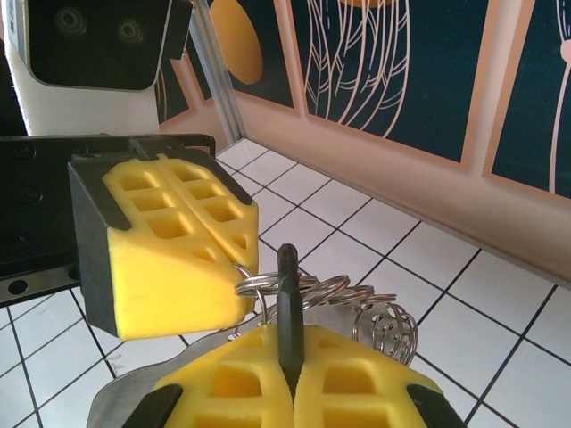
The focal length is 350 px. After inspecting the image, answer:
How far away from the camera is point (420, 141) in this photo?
1.742 ft

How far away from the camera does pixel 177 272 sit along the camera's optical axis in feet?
0.30

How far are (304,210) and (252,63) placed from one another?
0.34 meters

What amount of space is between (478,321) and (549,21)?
340mm

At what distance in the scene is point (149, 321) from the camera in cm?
9.8

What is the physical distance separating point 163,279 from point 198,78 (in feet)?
2.69

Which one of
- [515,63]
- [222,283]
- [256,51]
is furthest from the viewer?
[256,51]

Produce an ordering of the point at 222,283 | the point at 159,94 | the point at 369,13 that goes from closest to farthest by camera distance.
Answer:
the point at 222,283 → the point at 369,13 → the point at 159,94

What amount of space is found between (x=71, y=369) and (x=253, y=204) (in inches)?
21.27

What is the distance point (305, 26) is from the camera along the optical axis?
567mm

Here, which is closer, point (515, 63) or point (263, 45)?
point (515, 63)

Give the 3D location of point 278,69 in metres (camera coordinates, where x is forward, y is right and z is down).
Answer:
(0.681, -0.012, -0.288)

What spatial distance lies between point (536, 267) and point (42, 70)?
60.2 centimetres

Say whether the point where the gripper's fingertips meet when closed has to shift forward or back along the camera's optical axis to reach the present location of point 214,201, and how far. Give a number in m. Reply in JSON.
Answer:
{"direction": "forward", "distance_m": 0.025}

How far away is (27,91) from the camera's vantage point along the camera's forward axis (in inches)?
4.70

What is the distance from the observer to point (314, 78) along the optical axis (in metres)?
0.62

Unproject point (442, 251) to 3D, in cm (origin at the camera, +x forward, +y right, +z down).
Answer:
(53.5, 24.0, 5.1)

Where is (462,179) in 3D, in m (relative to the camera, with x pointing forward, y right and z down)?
(0.512, 0.259, -0.056)

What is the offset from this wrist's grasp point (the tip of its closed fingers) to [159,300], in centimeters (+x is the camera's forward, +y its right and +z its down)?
(0.2, -3.6, -1.2)

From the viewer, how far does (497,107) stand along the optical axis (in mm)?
419

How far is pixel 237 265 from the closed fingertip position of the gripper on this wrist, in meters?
0.03

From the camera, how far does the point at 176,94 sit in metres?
0.80

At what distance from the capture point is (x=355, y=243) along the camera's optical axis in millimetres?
579

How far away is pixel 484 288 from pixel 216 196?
474mm

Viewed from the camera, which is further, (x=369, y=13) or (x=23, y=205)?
(x=369, y=13)

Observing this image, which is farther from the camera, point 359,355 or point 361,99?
point 361,99

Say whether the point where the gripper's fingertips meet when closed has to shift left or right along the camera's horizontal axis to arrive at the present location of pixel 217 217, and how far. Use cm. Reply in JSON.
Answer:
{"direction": "left", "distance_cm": 2.4}
